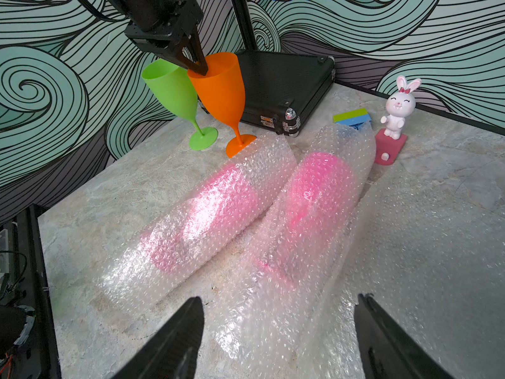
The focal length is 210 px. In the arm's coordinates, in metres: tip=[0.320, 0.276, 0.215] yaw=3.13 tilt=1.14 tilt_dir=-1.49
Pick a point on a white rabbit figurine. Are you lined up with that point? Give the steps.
White rabbit figurine: pixel (397, 108)
Going straight down, the gripper lands at: (304, 345)
Error right in the image: about 0.179 m
Error up in the image: about 0.290 m
Image right, in the arm's axes = (cos(yaw), sin(yaw)) = (cos(3.13), sin(3.13)) = (-1.000, 0.012)
Image up, in the arm's axes = (-sin(yaw), cos(yaw)) = (-0.012, -1.000)
Move = error right * image right + error up * image up = 0.179 * (-1.000, 0.012) + 0.290 * (-0.012, -1.000) = (-0.182, -0.288) m
Goal = tip + move = (0.320, 0.276) + (-0.182, -0.288) = (0.138, -0.012) m
Distance to move = sqrt((-0.182)^2 + (-0.288)^2) = 0.341 m
Lined up (within 0.02 m)? 0.341 >= 0.02, so no
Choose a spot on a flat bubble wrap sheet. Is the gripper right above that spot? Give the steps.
Flat bubble wrap sheet: pixel (458, 262)
Going straight down, the gripper lands at: (304, 345)
Error right in the image: about 0.199 m
Error up in the image: about 0.079 m
Image right, in the arm's axes = (cos(yaw), sin(yaw)) = (cos(3.13), sin(3.13)) = (-1.000, 0.012)
Image up, in the arm's axes = (-sin(yaw), cos(yaw)) = (-0.012, -1.000)
Move = error right * image right + error up * image up = 0.199 * (-1.000, 0.012) + 0.079 * (-0.012, -1.000) = (-0.200, -0.077) m
Goal = tip + move = (0.320, 0.276) + (-0.200, -0.077) = (0.120, 0.199) m
Distance to move = sqrt((-0.200)^2 + (-0.077)^2) = 0.214 m
Lined up (within 0.02 m)? 0.214 >= 0.02, so no
